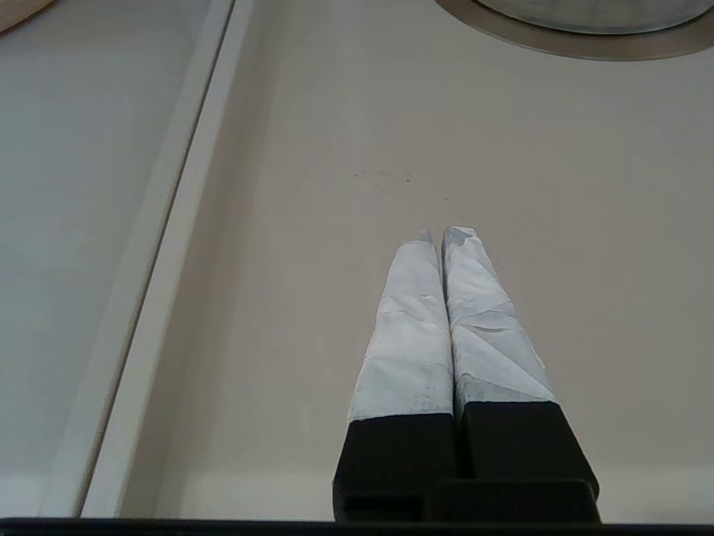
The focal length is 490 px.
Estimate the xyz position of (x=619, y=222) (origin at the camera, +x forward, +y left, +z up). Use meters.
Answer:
(0.280, -0.159, 0.027)

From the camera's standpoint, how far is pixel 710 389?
0.739ft

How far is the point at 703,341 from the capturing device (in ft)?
0.78

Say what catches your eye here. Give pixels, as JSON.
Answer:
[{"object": "flange", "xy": [609, 49]}]

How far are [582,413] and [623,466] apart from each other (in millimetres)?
28

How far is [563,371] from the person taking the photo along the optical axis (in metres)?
0.24

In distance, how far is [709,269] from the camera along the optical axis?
25.7cm

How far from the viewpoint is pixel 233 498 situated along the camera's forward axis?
0.22 meters

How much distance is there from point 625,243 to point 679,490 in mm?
134

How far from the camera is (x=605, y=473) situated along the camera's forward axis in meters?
0.21

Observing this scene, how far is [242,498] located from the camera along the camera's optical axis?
0.728 feet

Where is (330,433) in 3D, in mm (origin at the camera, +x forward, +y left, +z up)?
(232, 12, -79)

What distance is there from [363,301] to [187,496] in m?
0.12

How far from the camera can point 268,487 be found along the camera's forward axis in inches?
8.77
